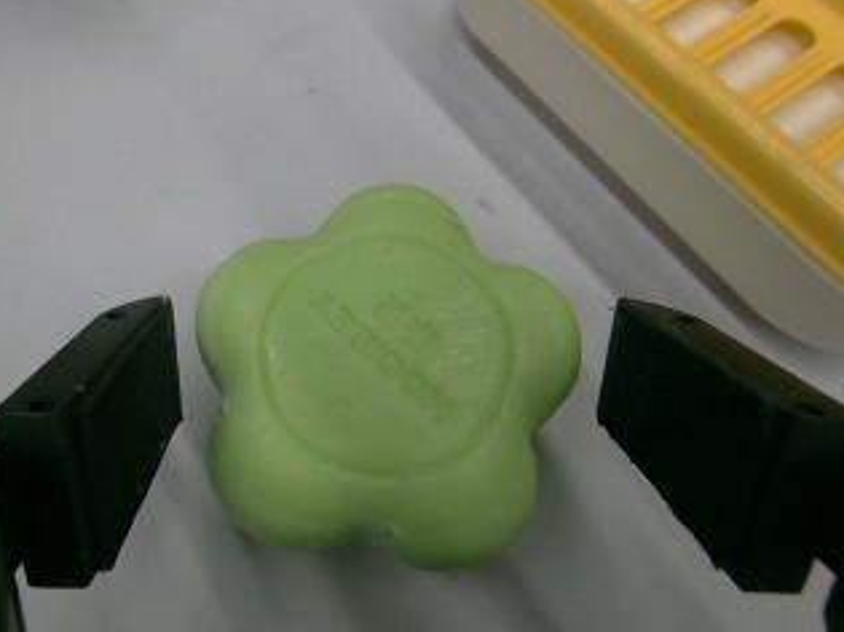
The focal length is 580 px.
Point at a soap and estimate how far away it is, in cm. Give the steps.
Pixel: (389, 378)
Opposite edges: (198, 344), (567, 397)
Size in pixels = sqrt((567 - 198)^2 + (397 - 344)^2) = 373 px
Physical size: about 6.0 cm
Distance from the camera = focal length * physical size / size in pixels = 580 * 6.0 / 373 = 9.3 cm
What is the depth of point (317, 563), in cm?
11.0
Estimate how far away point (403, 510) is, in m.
0.082
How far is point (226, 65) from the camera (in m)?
0.155
